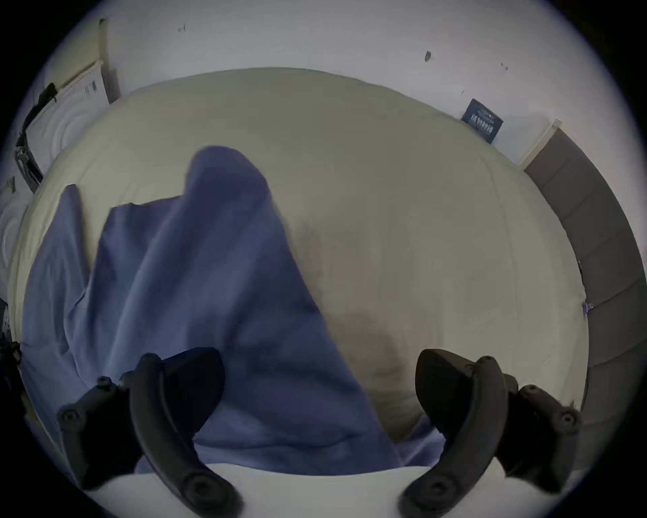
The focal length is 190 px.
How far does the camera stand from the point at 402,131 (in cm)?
23.2

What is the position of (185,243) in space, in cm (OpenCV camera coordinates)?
(-8.7, -1.0, 10.0)

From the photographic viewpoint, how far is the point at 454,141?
28.2 cm

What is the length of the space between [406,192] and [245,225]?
14.2cm

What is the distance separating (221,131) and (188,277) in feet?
0.57

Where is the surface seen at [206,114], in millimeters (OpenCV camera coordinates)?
(-164, -204, 184)

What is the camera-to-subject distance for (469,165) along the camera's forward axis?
238mm

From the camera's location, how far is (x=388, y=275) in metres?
0.12

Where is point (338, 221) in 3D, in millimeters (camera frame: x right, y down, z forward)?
(10, -27, 133)

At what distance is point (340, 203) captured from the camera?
140mm

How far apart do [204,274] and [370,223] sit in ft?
0.39

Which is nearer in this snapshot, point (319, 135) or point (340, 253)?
point (340, 253)

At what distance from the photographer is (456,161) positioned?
23.0 centimetres

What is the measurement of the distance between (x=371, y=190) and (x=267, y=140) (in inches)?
4.59

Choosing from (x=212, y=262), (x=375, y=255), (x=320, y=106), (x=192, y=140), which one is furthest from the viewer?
(x=320, y=106)

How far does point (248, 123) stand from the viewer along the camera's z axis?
6.97 inches

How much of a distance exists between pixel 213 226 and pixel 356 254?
0.311 ft

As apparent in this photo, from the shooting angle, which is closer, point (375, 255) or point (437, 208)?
point (375, 255)

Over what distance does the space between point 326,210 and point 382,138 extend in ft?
0.51

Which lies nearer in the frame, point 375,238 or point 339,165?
point 375,238

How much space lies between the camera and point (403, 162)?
18.6 cm

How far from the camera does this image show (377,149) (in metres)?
0.19

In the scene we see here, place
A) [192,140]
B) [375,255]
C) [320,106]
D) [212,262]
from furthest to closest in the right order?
[320,106] > [192,140] > [375,255] > [212,262]
